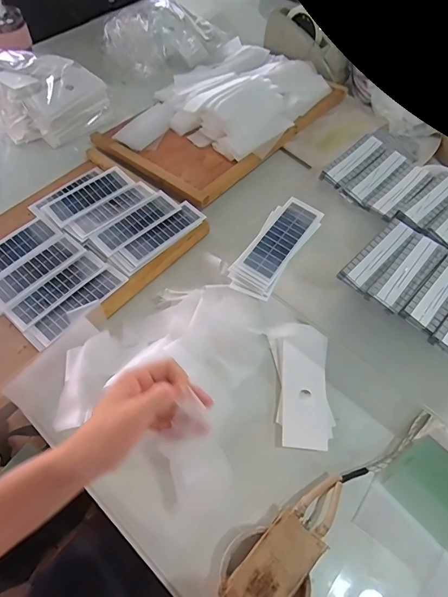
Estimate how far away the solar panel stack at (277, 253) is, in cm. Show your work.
Edge pixels: (305, 203), (242, 292)
True span ≈ 14.3 cm
Apparent span = √((305 − 242)² + (292 − 203)²) = 109 px
Focal length ≈ 380 px
Depth = focal length × true span ÷ apparent span = 380 × 14.3 ÷ 109 = 49.9 cm
